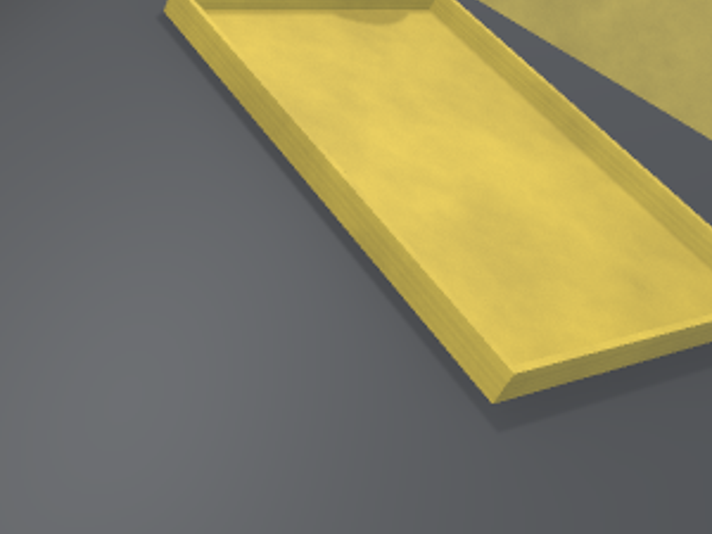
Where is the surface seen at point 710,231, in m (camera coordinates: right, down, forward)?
(0.150, -0.017, 0.526)

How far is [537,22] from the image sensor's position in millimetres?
989

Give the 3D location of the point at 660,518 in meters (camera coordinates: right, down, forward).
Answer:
(0.095, 0.079, 0.394)

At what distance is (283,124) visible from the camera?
1.506 ft

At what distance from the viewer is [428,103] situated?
53.8cm

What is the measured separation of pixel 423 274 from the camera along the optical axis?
41.4 cm

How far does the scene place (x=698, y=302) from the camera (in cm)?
50.1

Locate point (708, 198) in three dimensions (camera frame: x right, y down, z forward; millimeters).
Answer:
(167, -35, 586)

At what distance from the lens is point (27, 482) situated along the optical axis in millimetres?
294

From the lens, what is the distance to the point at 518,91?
1.924 ft

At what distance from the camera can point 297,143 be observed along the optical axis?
0.454m

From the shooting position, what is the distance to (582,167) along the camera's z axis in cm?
55.1
